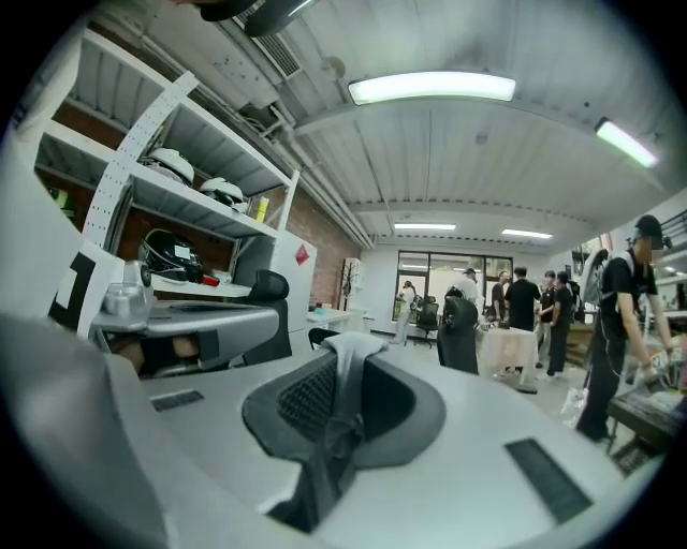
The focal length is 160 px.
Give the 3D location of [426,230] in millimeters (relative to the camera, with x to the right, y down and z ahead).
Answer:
(1982, -1042, 3795)

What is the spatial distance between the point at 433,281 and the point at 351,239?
2528 millimetres

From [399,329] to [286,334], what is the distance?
3.223 m

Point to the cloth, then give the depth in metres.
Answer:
[344, 399], 0.092 metres

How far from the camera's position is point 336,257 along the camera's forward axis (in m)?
3.439

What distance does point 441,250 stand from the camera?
4099 mm

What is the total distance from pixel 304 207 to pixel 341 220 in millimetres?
1011

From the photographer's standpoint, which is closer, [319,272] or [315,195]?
[315,195]

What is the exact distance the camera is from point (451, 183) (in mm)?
2042

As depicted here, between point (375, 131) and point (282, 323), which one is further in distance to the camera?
point (375, 131)

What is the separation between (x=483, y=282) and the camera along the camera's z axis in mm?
3634

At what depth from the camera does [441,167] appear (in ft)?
5.883

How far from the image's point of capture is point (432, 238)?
13.806 ft

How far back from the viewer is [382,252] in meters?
4.704

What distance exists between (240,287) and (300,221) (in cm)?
162.0

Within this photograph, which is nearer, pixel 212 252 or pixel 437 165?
pixel 212 252

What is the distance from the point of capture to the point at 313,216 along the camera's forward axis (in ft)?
8.438

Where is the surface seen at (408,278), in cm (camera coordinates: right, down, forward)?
(170.9, 20.2, 443.2)
